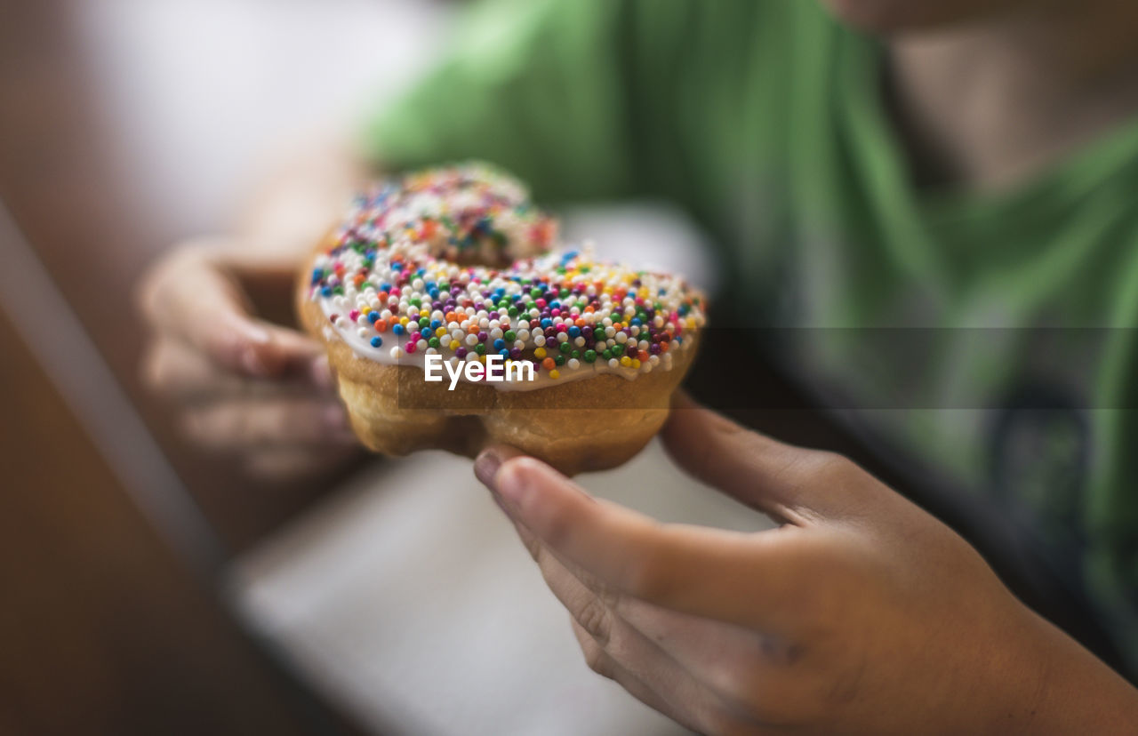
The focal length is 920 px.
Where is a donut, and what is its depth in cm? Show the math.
Pixel: (491, 326)
Opposite edges: (306, 261), (675, 388)
Apparent size = √((675 - 306)² + (388 - 261)²) = 390 px
Real size ≈ 8.3 cm
Distance = focal length × real size / apparent size = 920 × 8.3 / 390 = 19.6 cm
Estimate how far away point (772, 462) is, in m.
0.187
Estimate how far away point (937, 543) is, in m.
0.178
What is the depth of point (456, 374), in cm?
18.6
